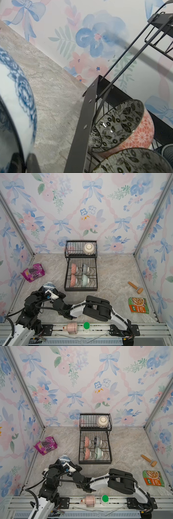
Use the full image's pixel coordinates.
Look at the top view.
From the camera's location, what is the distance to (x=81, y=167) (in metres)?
0.201

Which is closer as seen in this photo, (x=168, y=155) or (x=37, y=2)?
(x=168, y=155)

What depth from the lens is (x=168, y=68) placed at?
603mm

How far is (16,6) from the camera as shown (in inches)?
22.12

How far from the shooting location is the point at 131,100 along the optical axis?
35.8cm

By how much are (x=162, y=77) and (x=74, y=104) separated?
304 millimetres

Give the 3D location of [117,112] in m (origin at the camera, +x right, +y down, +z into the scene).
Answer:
(0.055, 0.046, 0.384)

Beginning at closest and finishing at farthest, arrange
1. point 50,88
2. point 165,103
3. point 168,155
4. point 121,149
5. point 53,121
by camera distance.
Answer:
point 121,149 < point 53,121 < point 168,155 < point 50,88 < point 165,103

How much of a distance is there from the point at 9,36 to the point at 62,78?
8.51 inches

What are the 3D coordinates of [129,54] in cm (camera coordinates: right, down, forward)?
(12.2, -9.7, 59.5)

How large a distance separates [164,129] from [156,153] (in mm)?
342

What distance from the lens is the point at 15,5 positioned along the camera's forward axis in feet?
1.838

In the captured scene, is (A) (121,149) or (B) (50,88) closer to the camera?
(A) (121,149)

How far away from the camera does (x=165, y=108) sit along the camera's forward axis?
64.0 cm

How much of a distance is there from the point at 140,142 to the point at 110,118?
0.102 metres

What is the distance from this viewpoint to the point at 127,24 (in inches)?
22.37

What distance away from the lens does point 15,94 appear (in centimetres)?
7.5
